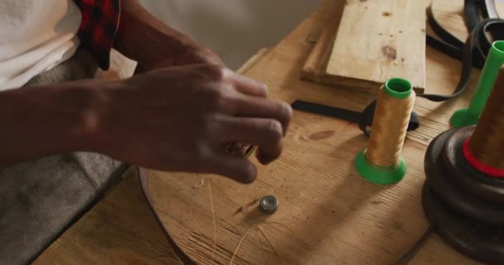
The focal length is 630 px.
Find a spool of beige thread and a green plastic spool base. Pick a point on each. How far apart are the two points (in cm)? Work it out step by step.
Spool of beige thread: at (388, 134), depth: about 75.3 cm
Green plastic spool base: at (380, 171), depth: about 78.8 cm
Gap in the image plane: about 4.6 cm
Depth gap = 78.8 - 75.3 = 3.5 cm
Straight-line distance = sqrt(gap in the image plane^2 + depth gap^2) = sqrt(4.6^2 + 3.5^2) = 5.8 cm
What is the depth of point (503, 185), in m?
0.682
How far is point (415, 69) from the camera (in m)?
0.900
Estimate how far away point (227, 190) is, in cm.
77.6
